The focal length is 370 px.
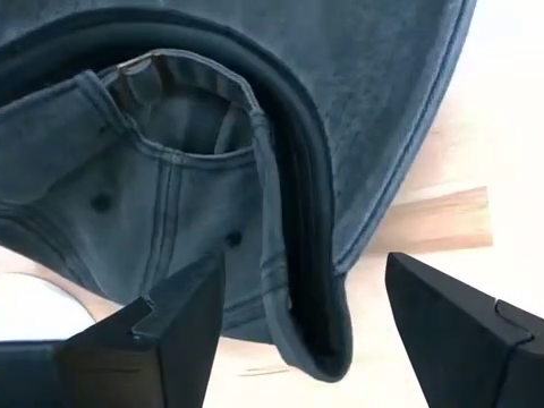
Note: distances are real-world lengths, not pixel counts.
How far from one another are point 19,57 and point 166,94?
0.203ft

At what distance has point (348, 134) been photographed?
0.126m

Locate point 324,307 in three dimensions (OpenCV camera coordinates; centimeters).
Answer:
(1.8, 3.6, 12.5)

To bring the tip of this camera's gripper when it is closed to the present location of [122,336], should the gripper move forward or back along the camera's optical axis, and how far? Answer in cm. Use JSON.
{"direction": "back", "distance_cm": 4.9}

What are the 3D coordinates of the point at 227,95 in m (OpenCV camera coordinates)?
(-0.019, -0.047, 0.159)

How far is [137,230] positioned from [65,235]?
0.038m

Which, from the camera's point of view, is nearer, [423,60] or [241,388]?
[423,60]

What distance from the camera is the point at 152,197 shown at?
180mm

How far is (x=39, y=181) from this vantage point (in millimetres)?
169

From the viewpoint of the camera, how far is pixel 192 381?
79mm

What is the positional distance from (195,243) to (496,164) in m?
0.152

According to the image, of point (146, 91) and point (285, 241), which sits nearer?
point (285, 241)

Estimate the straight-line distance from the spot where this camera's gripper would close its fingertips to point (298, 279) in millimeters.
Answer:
24

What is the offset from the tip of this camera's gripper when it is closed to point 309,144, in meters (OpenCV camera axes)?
(0.001, -0.042, 0.025)

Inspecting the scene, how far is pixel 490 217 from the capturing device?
18.2 cm

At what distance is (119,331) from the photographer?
0.062 meters

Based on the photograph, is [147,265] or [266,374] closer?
[147,265]

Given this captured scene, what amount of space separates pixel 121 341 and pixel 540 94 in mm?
191

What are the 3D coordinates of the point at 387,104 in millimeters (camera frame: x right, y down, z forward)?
(38, -32, 119)

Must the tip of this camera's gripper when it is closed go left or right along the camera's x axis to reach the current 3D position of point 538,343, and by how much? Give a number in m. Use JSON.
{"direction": "right", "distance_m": 0.029}

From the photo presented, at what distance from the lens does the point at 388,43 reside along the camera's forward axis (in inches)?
4.73

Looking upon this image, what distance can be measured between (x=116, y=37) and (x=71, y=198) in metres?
0.078

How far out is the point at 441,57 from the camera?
10.8 centimetres

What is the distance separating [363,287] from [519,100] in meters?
0.119

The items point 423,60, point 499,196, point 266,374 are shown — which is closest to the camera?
point 423,60

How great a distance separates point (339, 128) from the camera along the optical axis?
128 mm

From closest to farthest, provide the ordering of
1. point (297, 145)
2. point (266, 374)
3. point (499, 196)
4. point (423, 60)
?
point (423, 60)
point (297, 145)
point (499, 196)
point (266, 374)
